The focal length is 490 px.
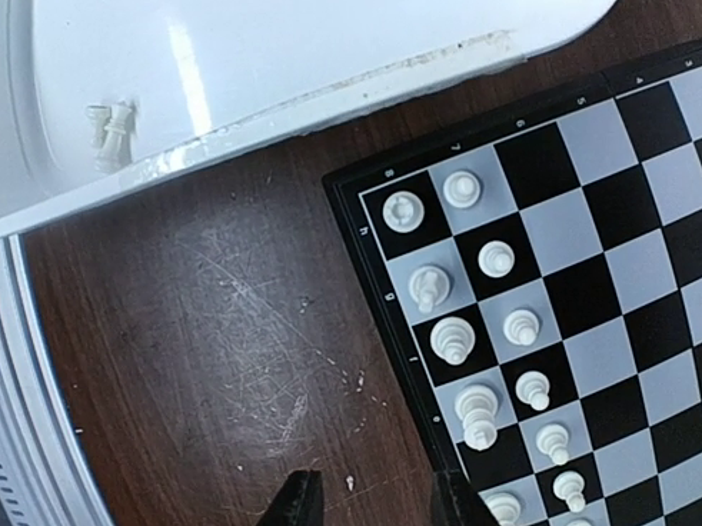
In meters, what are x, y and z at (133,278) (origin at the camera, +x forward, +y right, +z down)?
(0.257, -0.123, 0.010)

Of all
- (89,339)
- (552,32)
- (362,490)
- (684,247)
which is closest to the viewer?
(552,32)

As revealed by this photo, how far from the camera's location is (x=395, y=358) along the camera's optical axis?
8.68 inches

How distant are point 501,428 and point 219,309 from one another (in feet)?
0.51

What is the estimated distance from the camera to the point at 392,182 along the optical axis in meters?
0.21

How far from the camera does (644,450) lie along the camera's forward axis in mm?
203

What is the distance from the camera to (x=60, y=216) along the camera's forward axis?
0.17 meters

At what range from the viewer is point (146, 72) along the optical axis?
0.793ft

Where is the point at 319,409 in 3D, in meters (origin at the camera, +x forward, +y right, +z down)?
(0.246, -0.017, 0.076)

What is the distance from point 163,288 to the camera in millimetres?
254

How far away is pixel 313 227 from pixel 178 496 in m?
0.19

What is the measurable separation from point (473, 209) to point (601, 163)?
0.207ft

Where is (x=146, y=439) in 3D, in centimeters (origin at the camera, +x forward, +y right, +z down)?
(26.8, -12.6, 10.9)

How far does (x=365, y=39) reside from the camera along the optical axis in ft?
0.72

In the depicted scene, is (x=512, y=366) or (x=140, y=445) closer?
(x=512, y=366)

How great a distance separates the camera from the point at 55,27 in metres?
0.25

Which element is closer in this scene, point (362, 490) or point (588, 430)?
point (588, 430)

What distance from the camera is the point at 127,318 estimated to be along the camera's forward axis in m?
0.26

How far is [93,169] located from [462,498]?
261mm

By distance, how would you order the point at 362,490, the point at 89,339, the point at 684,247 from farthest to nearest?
the point at 89,339 → the point at 362,490 → the point at 684,247

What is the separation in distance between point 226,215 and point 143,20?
12.8 cm

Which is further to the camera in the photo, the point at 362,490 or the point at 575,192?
the point at 362,490

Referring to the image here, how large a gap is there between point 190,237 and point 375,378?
120 millimetres
